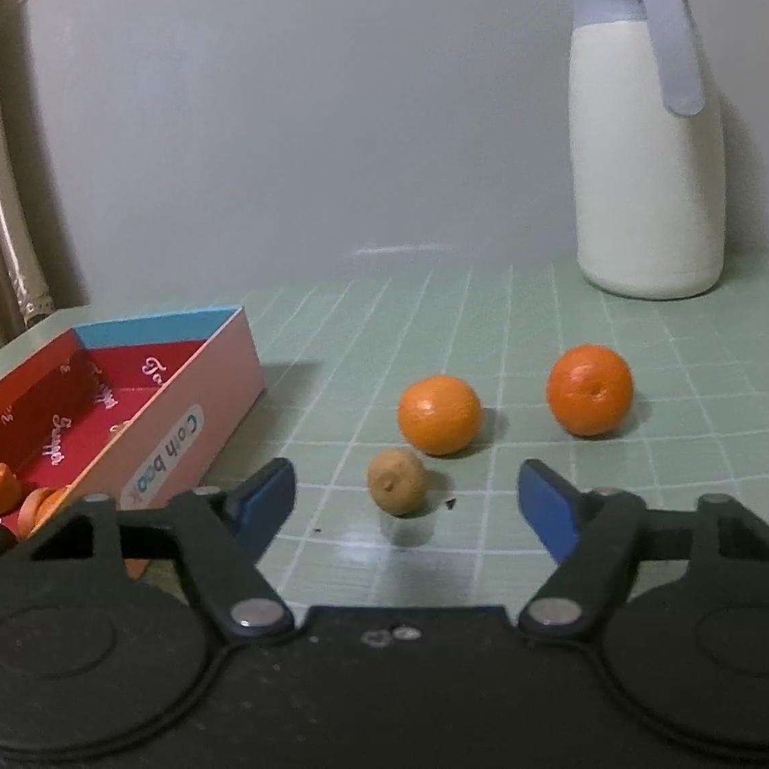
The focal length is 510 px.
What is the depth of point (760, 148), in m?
0.372
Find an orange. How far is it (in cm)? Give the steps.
Location: (591, 388)
Edge pixels: (589, 344), (589, 436)
Size in pixels = 436 - 344 = 92 px
Actual size ≈ 4.2 cm
Depth = focal length · actual size / size in pixels = 510 · 4.2 / 92 = 23.3 cm
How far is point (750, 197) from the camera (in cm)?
39.5
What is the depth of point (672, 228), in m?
0.319
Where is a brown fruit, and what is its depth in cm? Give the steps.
Location: (395, 473)
Edge pixels: (397, 448), (397, 515)
Size in pixels = 515 - 448 = 67 px
Actual size ≈ 2.8 cm
Depth = focal length · actual size / size in pixels = 510 · 2.8 / 67 = 21.3 cm
